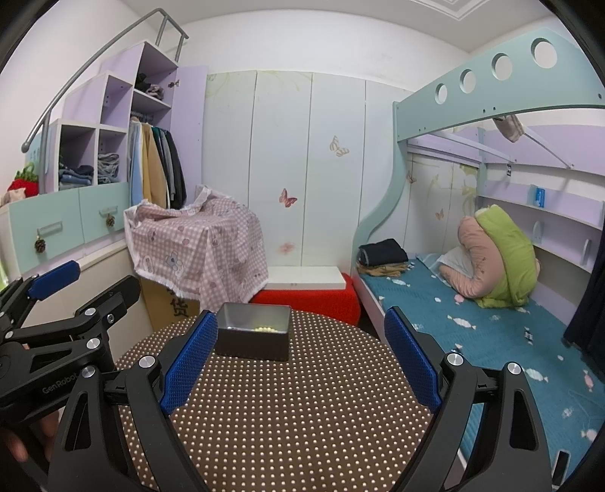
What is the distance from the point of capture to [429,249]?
1759 millimetres

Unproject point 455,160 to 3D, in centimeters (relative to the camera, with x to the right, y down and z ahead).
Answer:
(132.0, -75.8, 150.9)

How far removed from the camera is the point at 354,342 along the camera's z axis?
45.1 cm

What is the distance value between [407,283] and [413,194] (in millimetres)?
723

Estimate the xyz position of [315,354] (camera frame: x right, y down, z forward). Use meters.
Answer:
(0.035, 0.197, 0.419)

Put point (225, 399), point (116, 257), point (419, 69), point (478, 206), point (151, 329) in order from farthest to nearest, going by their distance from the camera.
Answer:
1. point (478, 206)
2. point (419, 69)
3. point (151, 329)
4. point (116, 257)
5. point (225, 399)

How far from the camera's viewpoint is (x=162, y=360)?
0.071m

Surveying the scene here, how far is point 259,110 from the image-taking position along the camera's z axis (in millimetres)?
1418

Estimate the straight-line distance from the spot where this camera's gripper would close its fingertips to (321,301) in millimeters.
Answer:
1355

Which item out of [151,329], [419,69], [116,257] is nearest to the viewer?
[116,257]

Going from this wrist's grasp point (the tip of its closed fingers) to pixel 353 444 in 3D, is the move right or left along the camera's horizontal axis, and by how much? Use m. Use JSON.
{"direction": "right", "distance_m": 0.073}

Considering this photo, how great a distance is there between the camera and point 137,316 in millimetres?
950

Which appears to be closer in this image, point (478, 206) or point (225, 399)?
point (225, 399)

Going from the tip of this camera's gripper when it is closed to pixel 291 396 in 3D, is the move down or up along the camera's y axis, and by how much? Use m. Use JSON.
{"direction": "down", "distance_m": 0.191}

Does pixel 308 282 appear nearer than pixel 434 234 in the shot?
Yes

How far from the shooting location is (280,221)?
5.459 ft

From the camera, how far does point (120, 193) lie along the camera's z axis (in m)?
0.900

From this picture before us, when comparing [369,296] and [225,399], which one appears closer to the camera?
[225,399]

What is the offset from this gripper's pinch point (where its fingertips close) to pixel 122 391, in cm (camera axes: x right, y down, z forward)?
(-6.3, 1.3, -7.6)

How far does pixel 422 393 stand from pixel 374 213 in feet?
5.563

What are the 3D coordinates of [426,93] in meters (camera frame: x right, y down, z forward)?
(0.731, -0.893, 0.944)

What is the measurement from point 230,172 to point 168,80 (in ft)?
3.058

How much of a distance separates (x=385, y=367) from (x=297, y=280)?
114.4cm

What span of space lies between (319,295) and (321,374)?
107.4cm

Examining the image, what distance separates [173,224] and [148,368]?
104.4 cm

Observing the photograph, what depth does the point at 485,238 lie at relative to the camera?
1.093 meters

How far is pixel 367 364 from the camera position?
0.386 m
